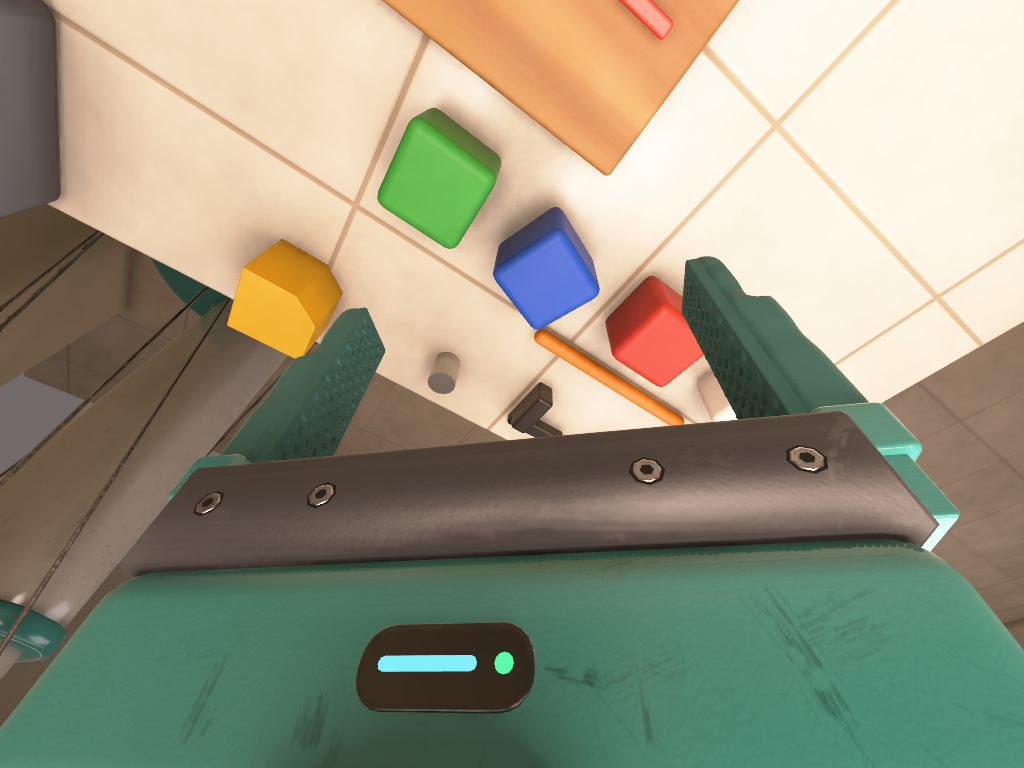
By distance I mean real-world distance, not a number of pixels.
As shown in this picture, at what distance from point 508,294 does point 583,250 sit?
5.6 cm

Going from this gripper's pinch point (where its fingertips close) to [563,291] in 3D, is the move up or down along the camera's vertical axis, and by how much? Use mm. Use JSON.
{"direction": "up", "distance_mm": 28}

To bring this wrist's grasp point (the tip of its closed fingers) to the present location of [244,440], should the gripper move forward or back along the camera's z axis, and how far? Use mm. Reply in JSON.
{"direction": "back", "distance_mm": 48}

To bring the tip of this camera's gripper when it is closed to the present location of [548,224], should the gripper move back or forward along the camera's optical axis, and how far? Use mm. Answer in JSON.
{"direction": "forward", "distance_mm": 91}

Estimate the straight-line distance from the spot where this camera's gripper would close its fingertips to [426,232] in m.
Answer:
0.112

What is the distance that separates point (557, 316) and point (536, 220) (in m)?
0.062

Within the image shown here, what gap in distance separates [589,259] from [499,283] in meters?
0.062

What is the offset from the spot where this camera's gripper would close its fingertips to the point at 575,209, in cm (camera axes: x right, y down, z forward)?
(3.7, -8.5, 11.7)

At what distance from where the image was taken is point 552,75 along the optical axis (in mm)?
215

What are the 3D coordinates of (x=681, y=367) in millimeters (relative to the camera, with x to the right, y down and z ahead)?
(113, -11, 279)

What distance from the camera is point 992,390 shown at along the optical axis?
55.98 inches

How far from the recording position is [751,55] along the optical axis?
21.5 centimetres

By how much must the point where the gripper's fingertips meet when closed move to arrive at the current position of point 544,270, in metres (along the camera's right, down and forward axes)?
(0.015, -0.039, 0.091)

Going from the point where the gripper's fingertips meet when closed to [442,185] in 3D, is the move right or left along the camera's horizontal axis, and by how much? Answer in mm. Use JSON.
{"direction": "left", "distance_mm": 39}

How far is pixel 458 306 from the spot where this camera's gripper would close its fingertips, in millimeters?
174

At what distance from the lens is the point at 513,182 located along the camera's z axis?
10.19 inches

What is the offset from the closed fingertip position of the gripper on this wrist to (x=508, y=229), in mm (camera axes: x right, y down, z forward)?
(-6, -76, 127)

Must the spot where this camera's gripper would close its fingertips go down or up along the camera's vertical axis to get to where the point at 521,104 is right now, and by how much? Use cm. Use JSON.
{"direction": "up", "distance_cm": 12.3}

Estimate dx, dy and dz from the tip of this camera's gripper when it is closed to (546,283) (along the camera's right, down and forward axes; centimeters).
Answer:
(1.7, -3.2, 9.6)

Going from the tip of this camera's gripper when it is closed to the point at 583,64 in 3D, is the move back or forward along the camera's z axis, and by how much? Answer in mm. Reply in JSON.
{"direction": "forward", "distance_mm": 61}
